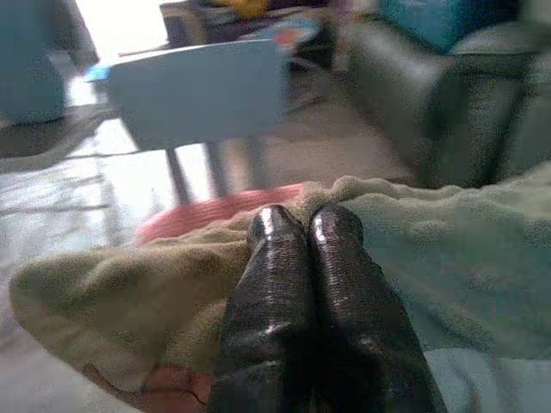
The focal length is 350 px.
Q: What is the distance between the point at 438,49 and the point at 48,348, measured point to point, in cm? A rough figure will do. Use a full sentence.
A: Between the point at 438,49 and the point at 48,348, the distance is 113 centimeters.
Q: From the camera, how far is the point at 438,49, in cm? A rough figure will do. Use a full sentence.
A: Measured from the camera, the point at 438,49 is 98 centimeters away.
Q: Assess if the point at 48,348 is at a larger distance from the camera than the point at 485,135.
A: no
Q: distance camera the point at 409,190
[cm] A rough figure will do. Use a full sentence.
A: The z-distance from the camera to the point at 409,190 is 14 centimeters.
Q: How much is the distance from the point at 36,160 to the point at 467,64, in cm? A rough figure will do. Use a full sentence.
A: The distance of the point at 36,160 from the point at 467,64 is about 108 centimeters.
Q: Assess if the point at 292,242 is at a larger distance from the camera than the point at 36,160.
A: no
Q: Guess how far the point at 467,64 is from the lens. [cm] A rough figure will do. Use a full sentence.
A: The distance between the camera and the point at 467,64 comes out to 85 centimeters.
